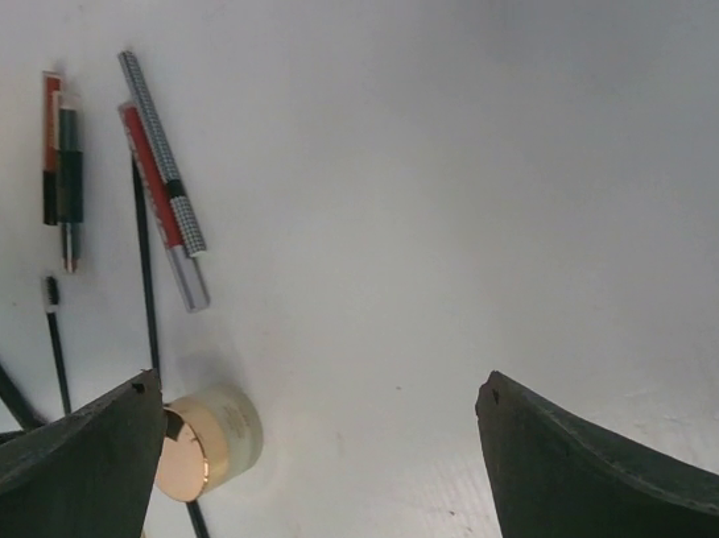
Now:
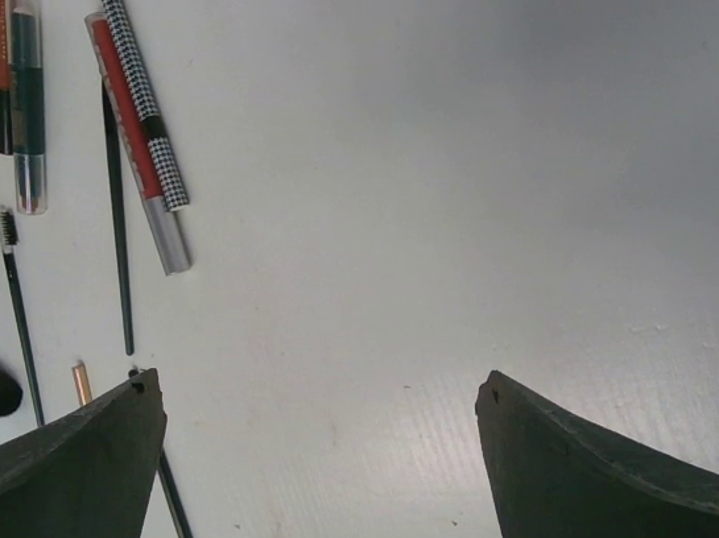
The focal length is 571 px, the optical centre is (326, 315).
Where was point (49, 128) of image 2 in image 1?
[88, 200]
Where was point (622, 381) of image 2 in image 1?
[575, 357]
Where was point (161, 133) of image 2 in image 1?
[181, 193]
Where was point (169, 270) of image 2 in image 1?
[190, 308]
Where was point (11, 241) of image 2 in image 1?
[53, 302]
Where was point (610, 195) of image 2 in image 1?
[542, 201]
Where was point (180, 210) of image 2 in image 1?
[198, 255]
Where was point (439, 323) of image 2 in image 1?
[420, 327]
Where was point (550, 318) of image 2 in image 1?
[510, 310]
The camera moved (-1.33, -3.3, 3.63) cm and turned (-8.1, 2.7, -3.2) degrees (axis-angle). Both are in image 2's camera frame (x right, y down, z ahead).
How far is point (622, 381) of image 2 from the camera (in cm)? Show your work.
Same point in image 1: (575, 357)
Lens distortion: small
With the camera's turn undone = (575, 357) rotated by (8.1, -2.7, 3.2) degrees = (543, 289)
Disparity in y = 289 - 381 = -92 px
Pixels from centre = 289 - 315 = -26 px
Depth = (focal length * move down - pixels from centre * move ahead) / disparity = (571 * (-3.3) - (-26) * 3.63) / (-92) = (-1884.3 - (-94.38)) / (-92) = -1789.92 / (-92) = 19.5 cm
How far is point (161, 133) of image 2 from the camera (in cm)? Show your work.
Same point in image 1: (181, 193)
Lens distortion: small
With the camera's turn undone = (181, 193) rotated by (8.1, -2.7, 3.2) degrees = (155, 94)
Disparity in y = 94 - 133 = -39 px
Pixels from centre = 94 - 315 = -221 px
Depth = (focal length * move down - pixels from centre * move ahead) / disparity = (571 * (-3.3) - (-221) * 3.63) / (-39) = (-1884.3 - (-802.23)) / (-39) = -1082.07 / (-39) = 27.7 cm
